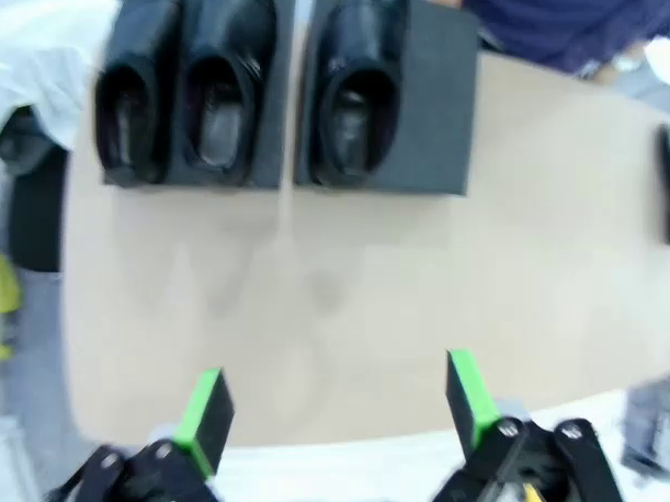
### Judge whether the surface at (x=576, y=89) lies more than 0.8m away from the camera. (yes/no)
No.

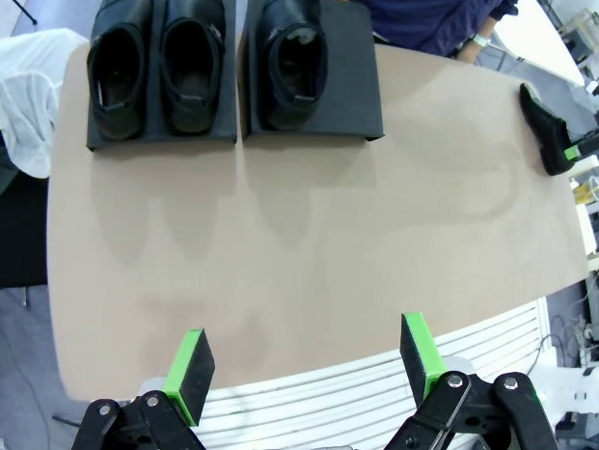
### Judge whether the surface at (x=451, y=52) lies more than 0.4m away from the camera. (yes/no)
Yes.

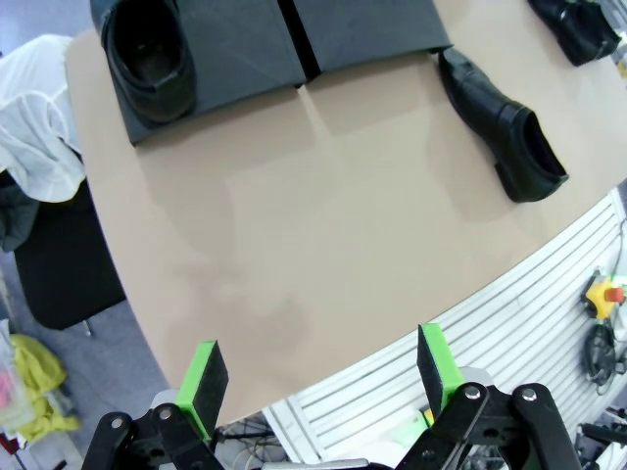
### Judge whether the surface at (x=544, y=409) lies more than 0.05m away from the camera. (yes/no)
Yes.

